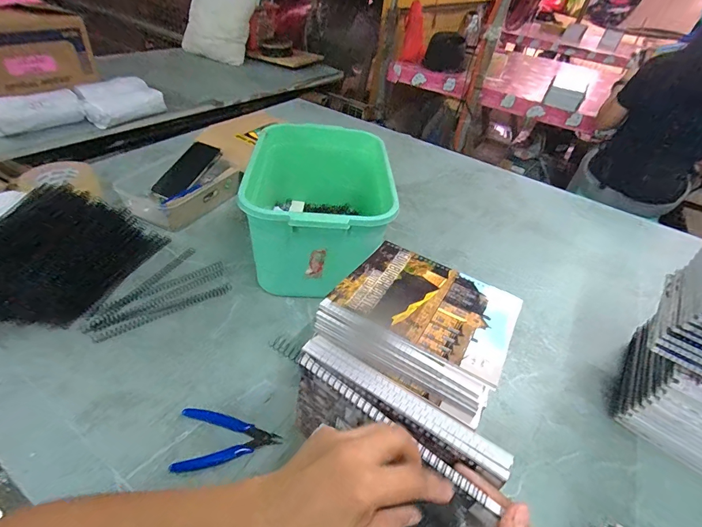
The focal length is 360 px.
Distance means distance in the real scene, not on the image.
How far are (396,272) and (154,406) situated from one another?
36.4 cm

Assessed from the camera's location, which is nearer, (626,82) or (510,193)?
(510,193)

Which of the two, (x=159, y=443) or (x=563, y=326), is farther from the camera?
(x=563, y=326)

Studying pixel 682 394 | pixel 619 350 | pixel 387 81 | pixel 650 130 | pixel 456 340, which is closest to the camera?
pixel 456 340

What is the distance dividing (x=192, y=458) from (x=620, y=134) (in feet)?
6.604

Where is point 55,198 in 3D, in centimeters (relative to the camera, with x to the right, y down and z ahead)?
(-51.2, -11.3, 62.5)

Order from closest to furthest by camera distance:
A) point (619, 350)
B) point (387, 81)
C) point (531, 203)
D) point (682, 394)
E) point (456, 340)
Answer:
point (456, 340)
point (682, 394)
point (619, 350)
point (531, 203)
point (387, 81)

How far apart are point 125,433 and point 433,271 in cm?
43.8

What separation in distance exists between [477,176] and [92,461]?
3.578 feet

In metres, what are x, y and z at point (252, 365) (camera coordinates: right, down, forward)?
(-0.144, 0.149, 0.528)

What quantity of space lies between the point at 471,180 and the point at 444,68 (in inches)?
59.23

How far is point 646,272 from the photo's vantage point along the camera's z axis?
809 millimetres

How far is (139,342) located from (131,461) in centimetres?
17.7

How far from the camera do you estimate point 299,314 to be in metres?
0.595

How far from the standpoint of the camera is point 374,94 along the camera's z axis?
2.540 m

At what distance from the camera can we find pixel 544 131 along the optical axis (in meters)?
2.396

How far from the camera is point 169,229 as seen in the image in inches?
29.33

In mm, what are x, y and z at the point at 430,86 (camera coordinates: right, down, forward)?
(486, -1075, 2194)

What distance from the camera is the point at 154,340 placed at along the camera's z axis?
0.550m

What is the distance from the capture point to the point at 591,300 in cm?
72.4

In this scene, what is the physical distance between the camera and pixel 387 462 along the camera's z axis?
0.772 ft

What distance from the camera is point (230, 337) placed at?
1.854 ft

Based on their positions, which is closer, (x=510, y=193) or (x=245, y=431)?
(x=245, y=431)
